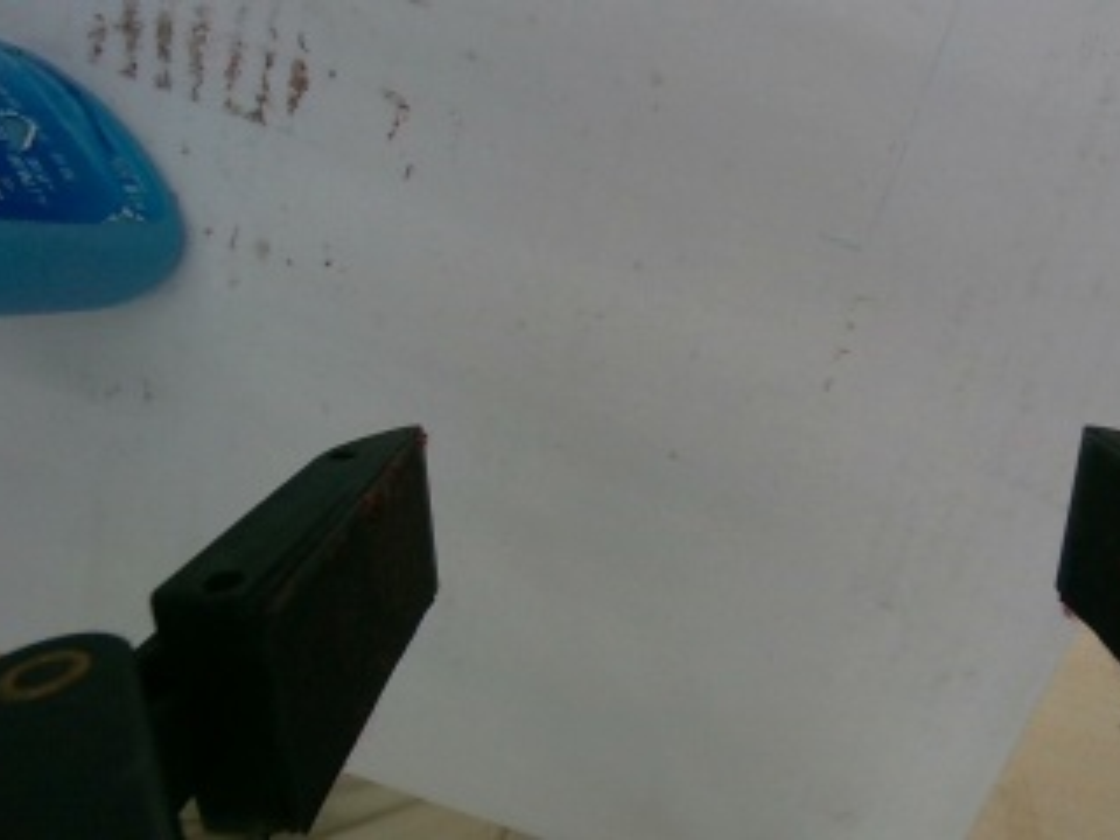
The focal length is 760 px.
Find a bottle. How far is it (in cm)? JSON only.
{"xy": [43, 187], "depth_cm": 20.7}
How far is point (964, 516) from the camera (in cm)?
26.3
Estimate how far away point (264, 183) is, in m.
0.249
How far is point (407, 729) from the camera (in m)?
0.291
